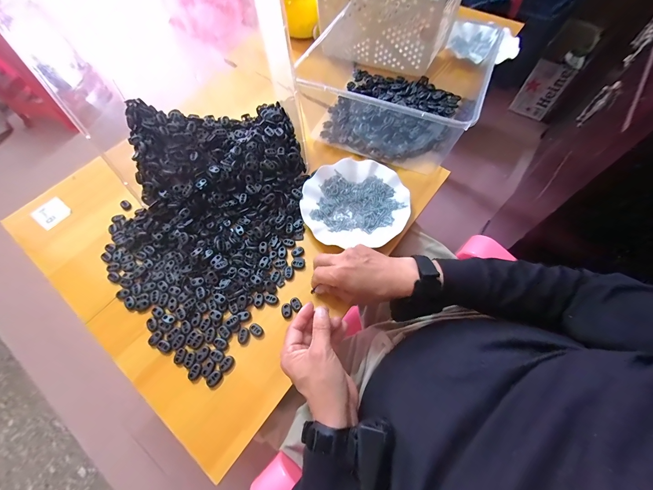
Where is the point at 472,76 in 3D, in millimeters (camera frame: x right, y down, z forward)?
(357, -411, 675)

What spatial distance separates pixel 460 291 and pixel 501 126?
5.080 ft

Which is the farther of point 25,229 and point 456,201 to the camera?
point 456,201

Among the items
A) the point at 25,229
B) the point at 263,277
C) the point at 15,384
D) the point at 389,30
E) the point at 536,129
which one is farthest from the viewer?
the point at 536,129

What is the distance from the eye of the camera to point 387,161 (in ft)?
1.721

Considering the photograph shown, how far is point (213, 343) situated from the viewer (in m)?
0.390

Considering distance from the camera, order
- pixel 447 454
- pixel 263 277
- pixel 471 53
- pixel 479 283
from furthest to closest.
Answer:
pixel 471 53
pixel 263 277
pixel 479 283
pixel 447 454

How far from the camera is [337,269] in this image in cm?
35.7

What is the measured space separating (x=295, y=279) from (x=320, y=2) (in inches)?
23.89

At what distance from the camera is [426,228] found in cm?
115.7

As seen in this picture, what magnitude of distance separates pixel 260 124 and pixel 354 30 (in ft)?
1.134

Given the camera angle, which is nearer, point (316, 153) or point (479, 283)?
point (479, 283)

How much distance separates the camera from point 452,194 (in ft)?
3.690

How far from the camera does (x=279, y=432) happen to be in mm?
380

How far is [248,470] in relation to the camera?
730 mm

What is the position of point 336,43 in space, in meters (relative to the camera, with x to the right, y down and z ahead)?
(0.022, -0.477, 0.655)

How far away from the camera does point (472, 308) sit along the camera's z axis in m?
0.381

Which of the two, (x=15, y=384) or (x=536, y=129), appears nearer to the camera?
(x=15, y=384)

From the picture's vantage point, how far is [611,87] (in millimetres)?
488

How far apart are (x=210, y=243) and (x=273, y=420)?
11.01 inches

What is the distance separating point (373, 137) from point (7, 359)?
129.4cm

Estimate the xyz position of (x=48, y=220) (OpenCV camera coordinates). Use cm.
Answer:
(-50.8, -4.4, 50.1)

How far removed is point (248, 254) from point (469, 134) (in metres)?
1.692
